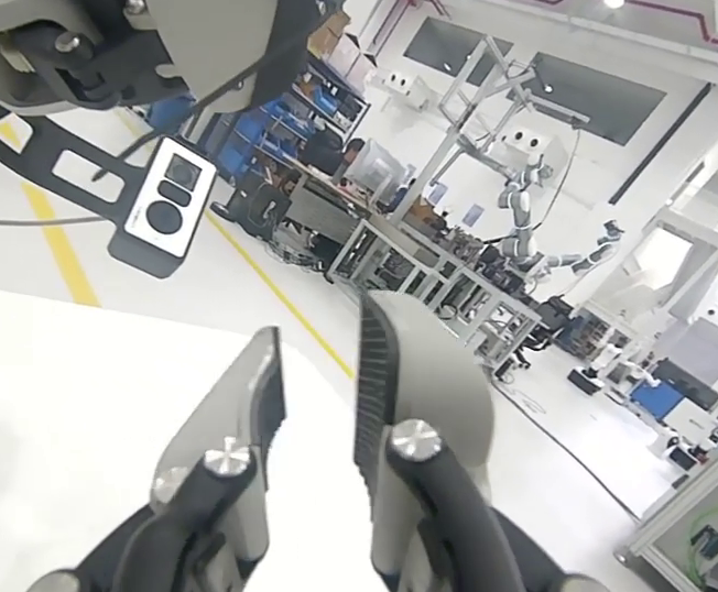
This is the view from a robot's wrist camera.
- point (612, 20) or point (134, 292) nearer camera: point (134, 292)
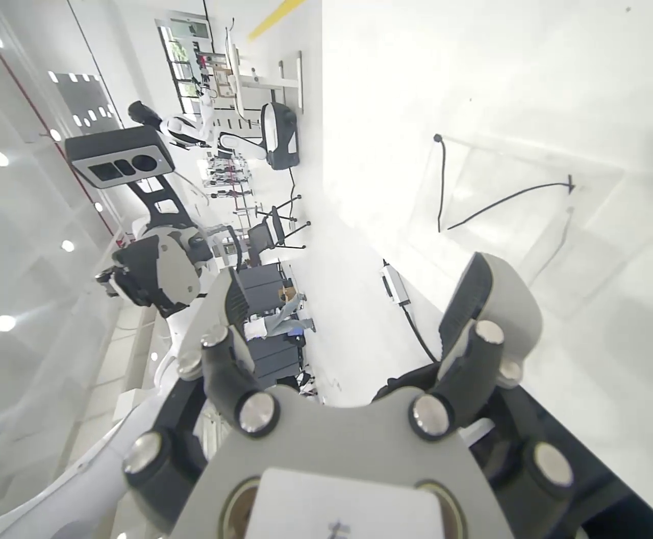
- point (299, 367) or point (266, 128) nearer camera: point (266, 128)
